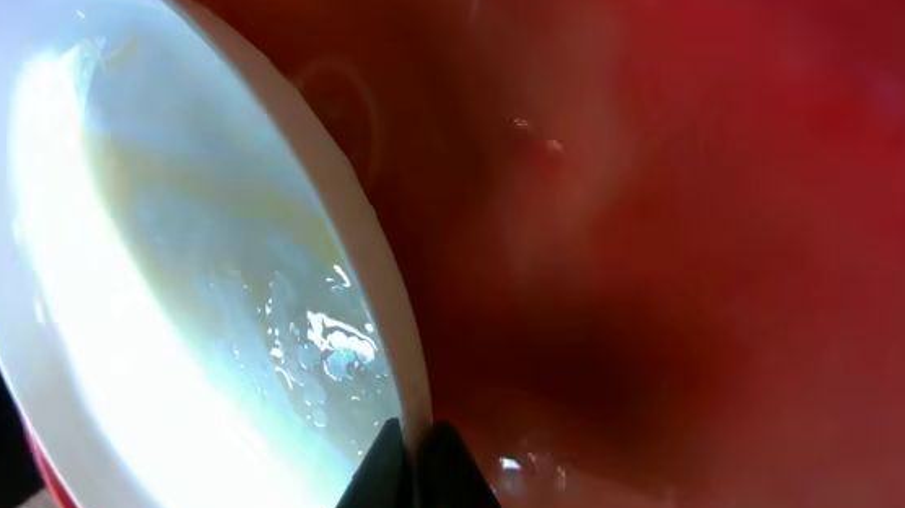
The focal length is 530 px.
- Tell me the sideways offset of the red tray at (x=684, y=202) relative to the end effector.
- About 37 millimetres to the right.
